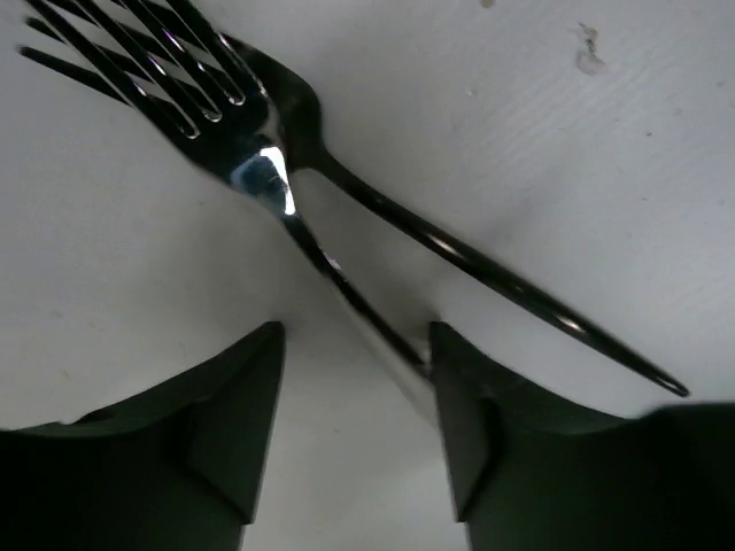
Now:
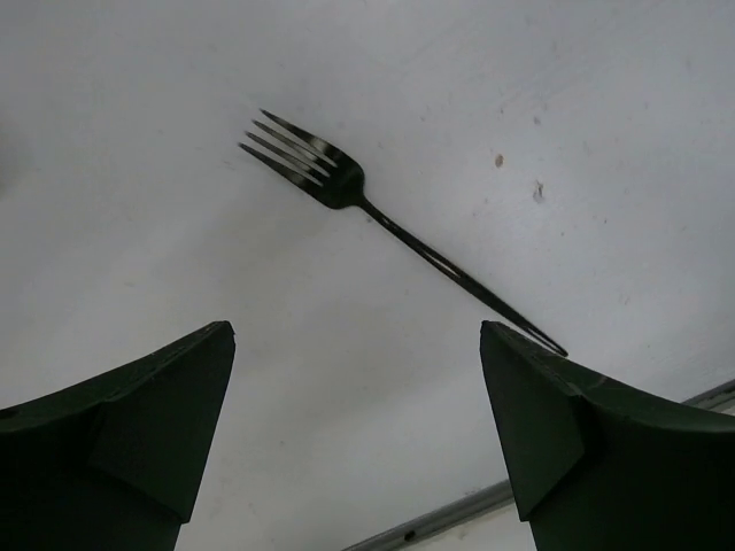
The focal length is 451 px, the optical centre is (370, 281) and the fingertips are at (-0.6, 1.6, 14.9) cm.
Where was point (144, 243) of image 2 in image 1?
out of view
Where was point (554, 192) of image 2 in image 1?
[624, 42]
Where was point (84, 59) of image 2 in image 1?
out of view
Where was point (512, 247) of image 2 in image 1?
[544, 177]
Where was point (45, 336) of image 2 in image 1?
out of view
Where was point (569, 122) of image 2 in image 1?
out of view
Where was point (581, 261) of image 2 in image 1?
[690, 182]
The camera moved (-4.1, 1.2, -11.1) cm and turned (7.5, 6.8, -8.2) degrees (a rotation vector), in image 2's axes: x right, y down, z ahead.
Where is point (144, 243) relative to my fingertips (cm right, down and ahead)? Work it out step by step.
Same point in image 1: out of view, so can't triangulate
Estimated depth ≈ 23.3 cm
Right of the camera = (x - centre x) * depth / focal length = (144 - 370) * 23.3 / 451 = -11.7 cm
Down from the camera = (y - centre y) * depth / focal length = (243 - 281) * 23.3 / 451 = -2.0 cm
From the fingertips = (right, down, depth) - fingertips = (-11.7, -2.0, 23.3) - (-0.6, 1.6, 14.9) = (-11.1, -3.6, 8.4) cm
Is that point where the fingertips would close? no
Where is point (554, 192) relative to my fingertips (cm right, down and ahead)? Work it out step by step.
Same point in image 1: (624, 42)
Lens distortion: small
With the camera's turn undone = (624, 42) rotated by (-7.5, -6.8, 8.2) degrees = (571, 154)
Disparity in y = 154 - 192 = -38 px
Pixels from centre = 154 - 281 = -127 px
Depth = (focal length * move down - pixels from centre * move ahead) / disparity = (451 * 1.2 - (-127) * (-11.1)) / (-38) = (541.2 - 1409.7) / (-38) = -868.5 / (-38) = 22.9 cm
Right of the camera = (x - centre x) * depth / focal length = (554 - 370) * 22.9 / 451 = 9.3 cm
Down from the camera = (y - centre y) * depth / focal length = (192 - 281) * 22.9 / 451 = -4.5 cm
From the fingertips = (right, down, depth) - fingertips = (9.3, -4.5, 22.9) - (-0.6, 1.6, 14.9) = (9.9, -6.1, 8.0) cm
Is that point where the fingertips would close? no
